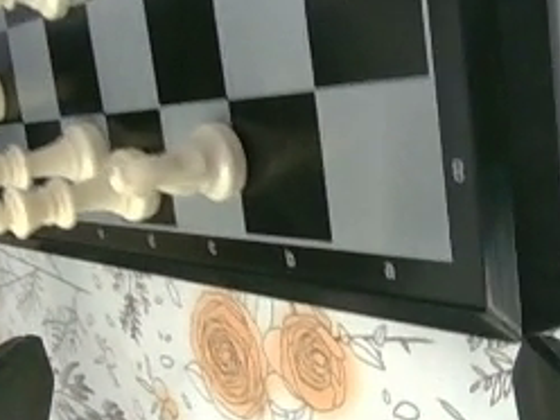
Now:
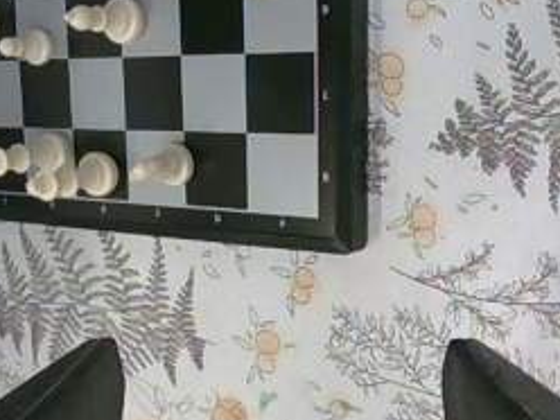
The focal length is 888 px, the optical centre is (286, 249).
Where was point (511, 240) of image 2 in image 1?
out of view
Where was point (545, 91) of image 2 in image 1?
out of view
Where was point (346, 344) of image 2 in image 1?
out of view
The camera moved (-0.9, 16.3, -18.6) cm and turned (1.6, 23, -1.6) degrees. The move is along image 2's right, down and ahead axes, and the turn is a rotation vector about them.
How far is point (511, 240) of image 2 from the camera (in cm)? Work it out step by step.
In image 1: out of view, so can't triangulate
Depth by eye ≈ 33.1 cm
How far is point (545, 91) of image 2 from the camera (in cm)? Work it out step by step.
In image 1: out of view, so can't triangulate
Depth by eye ≈ 31.4 cm
